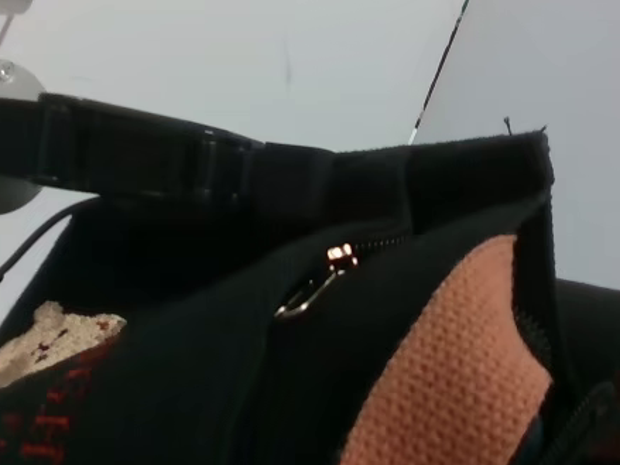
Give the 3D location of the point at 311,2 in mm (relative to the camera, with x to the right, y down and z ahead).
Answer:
(1, -199, 741)

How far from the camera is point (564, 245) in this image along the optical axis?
0.653 metres

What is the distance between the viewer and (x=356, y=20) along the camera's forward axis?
2.518ft

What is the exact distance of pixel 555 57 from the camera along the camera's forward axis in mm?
727

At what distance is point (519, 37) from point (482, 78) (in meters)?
0.047

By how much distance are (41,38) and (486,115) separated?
37.8cm

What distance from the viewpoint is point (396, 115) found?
2.628 feet

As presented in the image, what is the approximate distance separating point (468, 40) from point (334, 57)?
141 millimetres

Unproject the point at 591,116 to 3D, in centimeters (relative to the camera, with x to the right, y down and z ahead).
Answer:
(22.2, -9.1, 68.0)

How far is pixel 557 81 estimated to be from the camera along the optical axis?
71.6 cm

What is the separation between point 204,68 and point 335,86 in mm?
129

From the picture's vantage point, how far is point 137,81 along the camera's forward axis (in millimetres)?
666

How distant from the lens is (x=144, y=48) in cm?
66.6

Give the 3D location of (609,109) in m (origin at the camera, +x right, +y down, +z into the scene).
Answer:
(0.232, -0.095, 0.670)

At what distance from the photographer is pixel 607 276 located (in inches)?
24.32

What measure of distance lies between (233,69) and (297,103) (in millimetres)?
67

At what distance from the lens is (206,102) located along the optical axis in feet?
2.296

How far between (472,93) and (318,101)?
5.63 inches
